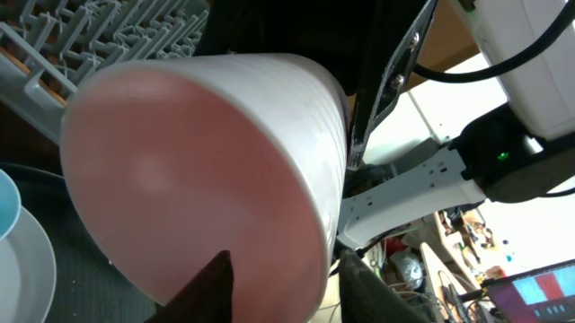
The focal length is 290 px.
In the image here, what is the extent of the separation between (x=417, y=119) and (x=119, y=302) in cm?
249.3

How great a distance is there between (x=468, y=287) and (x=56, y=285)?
1.96m

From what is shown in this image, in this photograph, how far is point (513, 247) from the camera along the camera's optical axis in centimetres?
263.7

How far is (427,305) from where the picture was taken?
1.28 m

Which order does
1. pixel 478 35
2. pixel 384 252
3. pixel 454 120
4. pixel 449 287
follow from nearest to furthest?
1. pixel 478 35
2. pixel 449 287
3. pixel 454 120
4. pixel 384 252

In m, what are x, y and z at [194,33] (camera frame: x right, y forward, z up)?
(-0.190, 0.591, 0.262)

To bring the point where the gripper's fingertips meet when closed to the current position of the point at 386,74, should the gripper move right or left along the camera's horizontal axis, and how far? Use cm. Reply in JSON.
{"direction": "right", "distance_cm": 3.8}

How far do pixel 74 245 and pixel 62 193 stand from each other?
0.193 ft

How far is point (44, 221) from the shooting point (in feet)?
0.97

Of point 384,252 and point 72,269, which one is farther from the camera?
point 384,252

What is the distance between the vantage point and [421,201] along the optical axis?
369 mm

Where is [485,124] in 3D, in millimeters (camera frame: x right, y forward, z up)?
(229, 336, 44)

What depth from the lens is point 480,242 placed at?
2.64 meters

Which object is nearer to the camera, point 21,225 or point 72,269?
point 21,225

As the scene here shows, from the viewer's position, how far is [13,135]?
1.010ft

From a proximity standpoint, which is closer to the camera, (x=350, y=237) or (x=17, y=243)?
(x=17, y=243)

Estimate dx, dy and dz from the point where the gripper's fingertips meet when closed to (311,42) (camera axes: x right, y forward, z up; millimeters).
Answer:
(13, 55, 96)

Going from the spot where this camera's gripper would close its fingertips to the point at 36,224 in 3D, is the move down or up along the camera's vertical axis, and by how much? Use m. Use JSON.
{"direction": "down", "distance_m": 0.025}

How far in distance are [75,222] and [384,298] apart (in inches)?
14.18

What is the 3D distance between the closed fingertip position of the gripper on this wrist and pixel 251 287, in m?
0.01

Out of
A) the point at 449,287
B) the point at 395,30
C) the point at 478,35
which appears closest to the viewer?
the point at 395,30

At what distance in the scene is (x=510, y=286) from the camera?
4.067 ft

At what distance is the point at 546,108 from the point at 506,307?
56.27 inches

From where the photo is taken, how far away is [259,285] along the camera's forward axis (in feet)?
0.31

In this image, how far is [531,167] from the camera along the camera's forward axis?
288mm

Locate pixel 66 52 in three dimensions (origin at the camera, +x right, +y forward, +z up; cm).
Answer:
(-29.0, 37.7, 14.3)

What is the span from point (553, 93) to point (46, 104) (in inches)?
18.77
